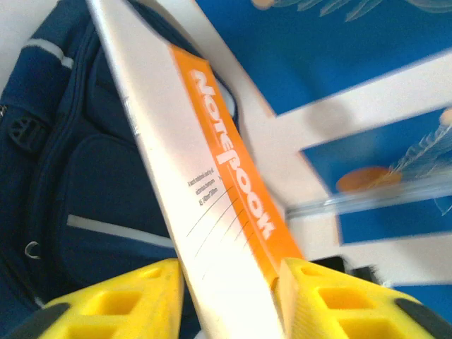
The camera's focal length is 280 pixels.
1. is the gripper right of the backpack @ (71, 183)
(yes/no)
Yes.
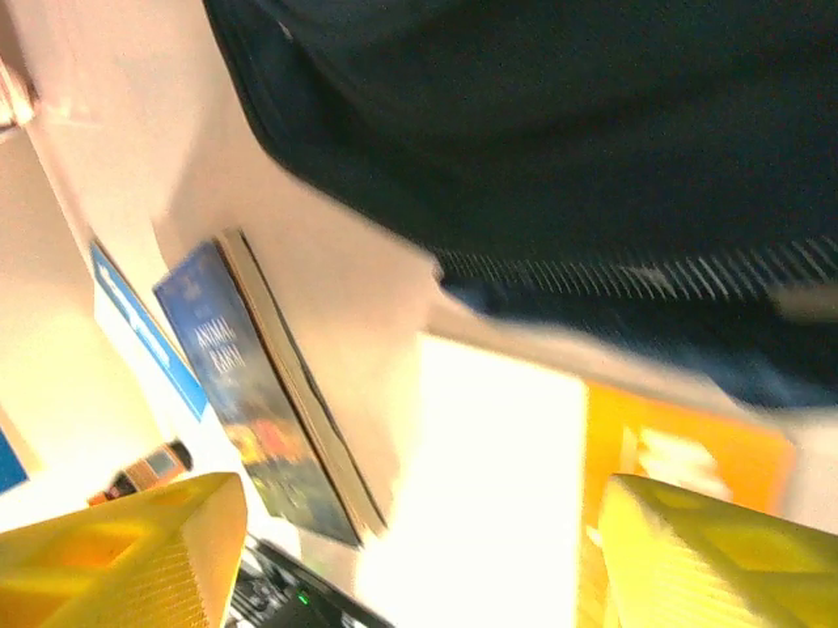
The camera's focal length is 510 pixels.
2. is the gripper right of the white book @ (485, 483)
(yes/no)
No.
